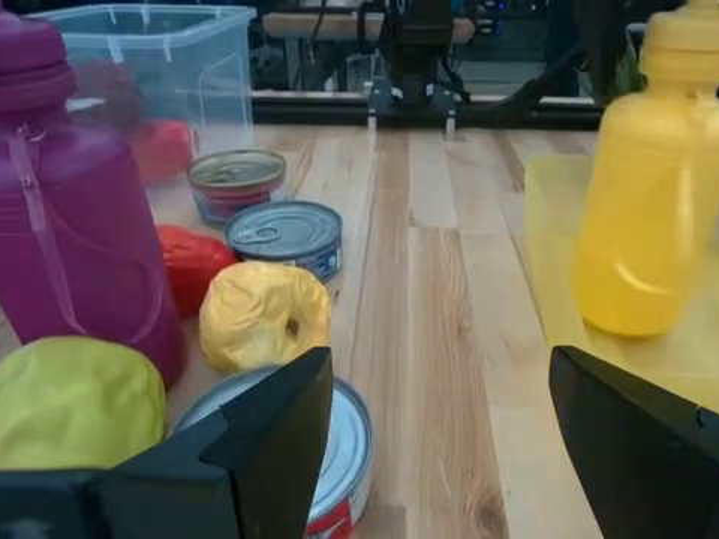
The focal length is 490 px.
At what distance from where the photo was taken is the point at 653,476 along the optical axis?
0.07 meters

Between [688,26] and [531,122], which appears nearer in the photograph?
[688,26]

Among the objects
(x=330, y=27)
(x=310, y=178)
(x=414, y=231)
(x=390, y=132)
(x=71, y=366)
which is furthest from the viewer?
(x=330, y=27)

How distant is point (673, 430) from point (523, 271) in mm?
313

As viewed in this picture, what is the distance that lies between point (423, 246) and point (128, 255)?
0.23 meters

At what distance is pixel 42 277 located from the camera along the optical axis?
0.719ft

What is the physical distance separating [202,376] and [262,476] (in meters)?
0.23

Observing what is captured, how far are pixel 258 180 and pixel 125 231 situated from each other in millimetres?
198

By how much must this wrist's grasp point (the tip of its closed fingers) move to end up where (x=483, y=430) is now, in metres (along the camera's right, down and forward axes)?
(0.043, 0.062, 0.135)

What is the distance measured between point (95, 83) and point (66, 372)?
306mm

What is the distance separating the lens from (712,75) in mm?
212

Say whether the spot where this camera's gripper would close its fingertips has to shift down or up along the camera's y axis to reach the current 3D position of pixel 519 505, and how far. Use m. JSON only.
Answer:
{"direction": "down", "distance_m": 0.085}

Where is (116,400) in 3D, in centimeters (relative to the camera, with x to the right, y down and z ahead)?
(-9.2, 5.0, 19.2)

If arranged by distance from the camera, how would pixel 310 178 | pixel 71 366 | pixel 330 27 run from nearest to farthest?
pixel 71 366 < pixel 310 178 < pixel 330 27

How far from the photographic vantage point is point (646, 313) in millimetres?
278

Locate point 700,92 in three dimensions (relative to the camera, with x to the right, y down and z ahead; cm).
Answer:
(16.4, -8.6, 21.8)

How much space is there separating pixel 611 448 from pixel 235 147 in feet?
1.87

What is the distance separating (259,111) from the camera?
69.3 cm

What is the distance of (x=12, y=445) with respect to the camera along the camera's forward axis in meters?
0.17

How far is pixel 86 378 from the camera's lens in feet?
0.62

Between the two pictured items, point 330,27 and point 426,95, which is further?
point 330,27

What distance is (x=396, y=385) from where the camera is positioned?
0.891 feet

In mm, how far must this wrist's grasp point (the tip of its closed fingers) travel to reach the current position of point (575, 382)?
28

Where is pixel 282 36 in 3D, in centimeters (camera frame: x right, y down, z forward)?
(-30.9, -95.0, 201.6)

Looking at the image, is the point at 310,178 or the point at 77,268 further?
the point at 310,178

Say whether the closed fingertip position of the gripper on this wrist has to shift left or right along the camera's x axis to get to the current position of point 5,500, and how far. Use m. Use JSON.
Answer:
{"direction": "left", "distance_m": 0.047}

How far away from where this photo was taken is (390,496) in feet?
0.71
